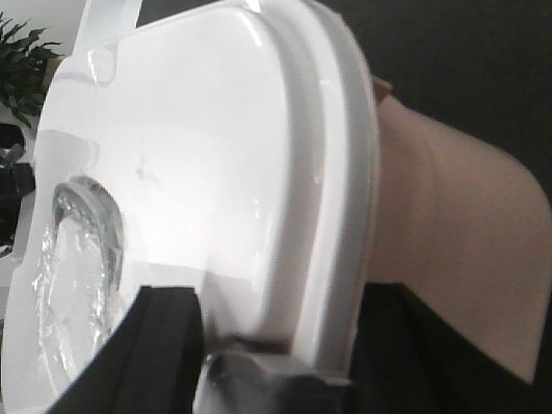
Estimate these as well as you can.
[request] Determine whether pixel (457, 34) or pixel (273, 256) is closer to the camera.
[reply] pixel (273, 256)
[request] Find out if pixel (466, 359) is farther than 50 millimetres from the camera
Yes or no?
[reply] Yes.
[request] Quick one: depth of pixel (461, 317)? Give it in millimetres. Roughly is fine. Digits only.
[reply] 151
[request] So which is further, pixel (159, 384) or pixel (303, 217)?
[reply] pixel (303, 217)
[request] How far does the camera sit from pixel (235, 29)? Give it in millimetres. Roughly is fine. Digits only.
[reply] 122
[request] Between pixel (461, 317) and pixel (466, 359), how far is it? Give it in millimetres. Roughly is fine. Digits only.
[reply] 73
